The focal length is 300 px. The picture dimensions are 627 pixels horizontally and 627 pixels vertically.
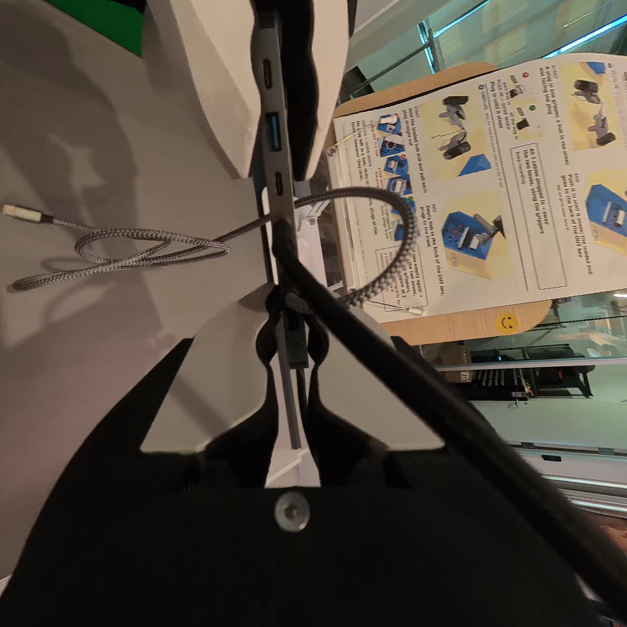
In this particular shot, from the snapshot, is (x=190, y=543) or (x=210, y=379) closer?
(x=190, y=543)

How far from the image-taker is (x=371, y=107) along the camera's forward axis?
0.40 meters

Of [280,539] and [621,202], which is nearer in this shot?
[280,539]

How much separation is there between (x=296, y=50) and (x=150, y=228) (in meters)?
0.26

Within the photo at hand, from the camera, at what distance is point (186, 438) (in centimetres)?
6.5

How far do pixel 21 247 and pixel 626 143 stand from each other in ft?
2.08

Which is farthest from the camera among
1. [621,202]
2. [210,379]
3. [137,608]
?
[621,202]

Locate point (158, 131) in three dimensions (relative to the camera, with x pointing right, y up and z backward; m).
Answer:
(-0.183, 0.213, -0.330)

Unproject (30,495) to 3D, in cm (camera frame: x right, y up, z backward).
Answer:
(-20.4, -13.0, -20.6)

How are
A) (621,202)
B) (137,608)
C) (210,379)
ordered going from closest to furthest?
(137,608) < (210,379) < (621,202)

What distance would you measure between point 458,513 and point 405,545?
1.1 centimetres

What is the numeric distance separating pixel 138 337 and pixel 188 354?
0.24 m

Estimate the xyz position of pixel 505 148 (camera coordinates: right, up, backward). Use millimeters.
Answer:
(228, 199, -365)

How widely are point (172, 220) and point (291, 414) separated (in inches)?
12.71

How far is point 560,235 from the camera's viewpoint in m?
0.36

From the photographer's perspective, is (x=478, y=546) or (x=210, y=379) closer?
(x=478, y=546)

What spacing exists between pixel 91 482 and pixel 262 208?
468 mm

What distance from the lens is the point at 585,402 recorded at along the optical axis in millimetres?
3996

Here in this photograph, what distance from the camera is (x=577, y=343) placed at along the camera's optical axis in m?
4.14

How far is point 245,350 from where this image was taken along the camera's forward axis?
0.295 feet

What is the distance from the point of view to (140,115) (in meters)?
0.31

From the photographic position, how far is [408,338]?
39.2 cm

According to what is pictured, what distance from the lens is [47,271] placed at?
0.751ft
